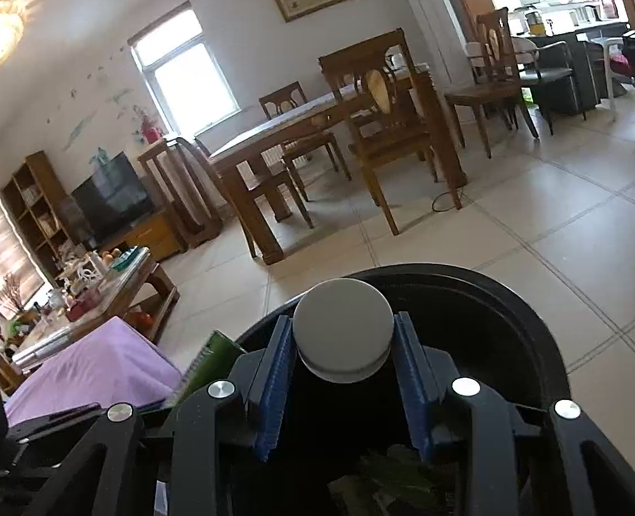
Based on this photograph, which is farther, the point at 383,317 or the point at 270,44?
the point at 270,44

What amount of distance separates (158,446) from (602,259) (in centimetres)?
153.2

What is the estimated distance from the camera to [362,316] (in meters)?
0.119

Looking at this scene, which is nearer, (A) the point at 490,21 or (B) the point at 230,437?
(B) the point at 230,437

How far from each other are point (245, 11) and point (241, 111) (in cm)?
114.8

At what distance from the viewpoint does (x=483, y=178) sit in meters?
2.064

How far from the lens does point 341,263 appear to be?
2.012 m

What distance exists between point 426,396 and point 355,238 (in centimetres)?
211.5

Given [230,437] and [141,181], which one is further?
[141,181]

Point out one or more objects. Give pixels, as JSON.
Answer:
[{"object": "bin", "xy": [535, 331]}]

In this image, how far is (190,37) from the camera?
3.073m

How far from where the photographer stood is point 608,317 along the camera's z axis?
84.6cm

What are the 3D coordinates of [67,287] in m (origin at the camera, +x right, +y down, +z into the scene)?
(-2.068, 0.264, 2.291)

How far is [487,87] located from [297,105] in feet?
6.266

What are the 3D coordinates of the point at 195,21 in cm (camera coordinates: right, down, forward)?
(-142.0, -258.7, 298.8)

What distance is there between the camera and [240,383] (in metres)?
0.095

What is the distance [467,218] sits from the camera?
176.9 centimetres

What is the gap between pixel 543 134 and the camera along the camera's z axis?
2207 millimetres
